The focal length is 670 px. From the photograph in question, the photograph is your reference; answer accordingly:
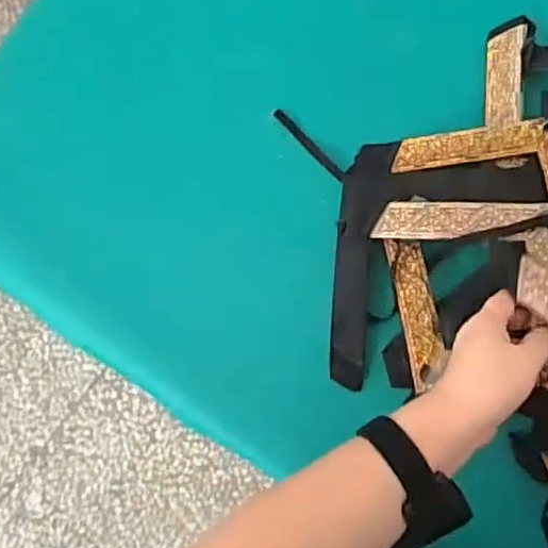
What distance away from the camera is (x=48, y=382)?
4.448 ft

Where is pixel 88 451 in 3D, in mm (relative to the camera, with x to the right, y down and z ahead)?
(-337, 328, 1329)

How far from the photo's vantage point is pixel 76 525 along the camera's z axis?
52.13 inches

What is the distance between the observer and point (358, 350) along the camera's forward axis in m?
0.554

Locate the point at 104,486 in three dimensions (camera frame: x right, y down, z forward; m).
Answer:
(-0.305, 0.391, 1.321)

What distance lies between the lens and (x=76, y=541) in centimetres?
132.0

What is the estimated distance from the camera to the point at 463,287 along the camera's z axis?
20.90 inches

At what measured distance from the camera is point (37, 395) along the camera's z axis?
1.352 m

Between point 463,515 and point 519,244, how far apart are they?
20.3cm

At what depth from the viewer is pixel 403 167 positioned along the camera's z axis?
1.856 ft

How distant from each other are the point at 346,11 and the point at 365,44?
35 mm

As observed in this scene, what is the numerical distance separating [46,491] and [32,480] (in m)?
0.032

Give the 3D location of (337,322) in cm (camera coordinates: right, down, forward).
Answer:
(5.5, 3.9, 56.0)

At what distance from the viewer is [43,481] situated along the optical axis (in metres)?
1.334

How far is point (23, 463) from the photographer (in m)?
1.336
